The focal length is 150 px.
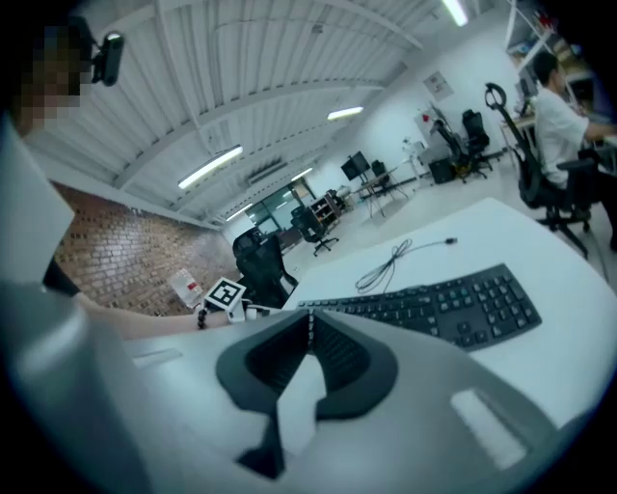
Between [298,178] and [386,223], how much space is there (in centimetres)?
357.8

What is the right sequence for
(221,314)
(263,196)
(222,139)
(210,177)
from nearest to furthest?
(221,314)
(222,139)
(210,177)
(263,196)

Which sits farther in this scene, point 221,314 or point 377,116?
point 377,116

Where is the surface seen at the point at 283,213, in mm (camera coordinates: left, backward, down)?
(878, -5026, -1007)

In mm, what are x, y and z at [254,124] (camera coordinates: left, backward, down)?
(1113, -2443, -2423)

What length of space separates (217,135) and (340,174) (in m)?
4.42

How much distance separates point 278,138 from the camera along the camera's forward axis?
3.44 metres

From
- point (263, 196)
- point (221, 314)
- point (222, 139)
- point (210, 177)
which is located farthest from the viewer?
point (263, 196)

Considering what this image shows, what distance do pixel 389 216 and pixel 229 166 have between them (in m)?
4.07

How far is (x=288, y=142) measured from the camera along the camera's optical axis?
369.7 centimetres

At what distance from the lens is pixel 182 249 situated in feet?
8.79

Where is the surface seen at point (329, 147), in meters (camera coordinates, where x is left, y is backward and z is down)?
(-0.800, -5.187, -3.778)

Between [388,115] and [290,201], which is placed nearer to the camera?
[388,115]

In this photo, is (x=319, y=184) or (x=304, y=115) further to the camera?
(x=319, y=184)

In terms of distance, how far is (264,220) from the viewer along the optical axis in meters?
5.00

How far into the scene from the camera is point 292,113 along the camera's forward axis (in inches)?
107.31

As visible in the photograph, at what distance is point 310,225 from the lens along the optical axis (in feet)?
10.55

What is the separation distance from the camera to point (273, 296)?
124.9 centimetres

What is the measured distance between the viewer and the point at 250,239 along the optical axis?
1158 millimetres

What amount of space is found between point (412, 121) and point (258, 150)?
4144mm

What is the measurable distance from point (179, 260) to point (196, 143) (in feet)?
7.39

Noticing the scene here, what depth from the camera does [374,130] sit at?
3.70 m

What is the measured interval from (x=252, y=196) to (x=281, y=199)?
1.08m
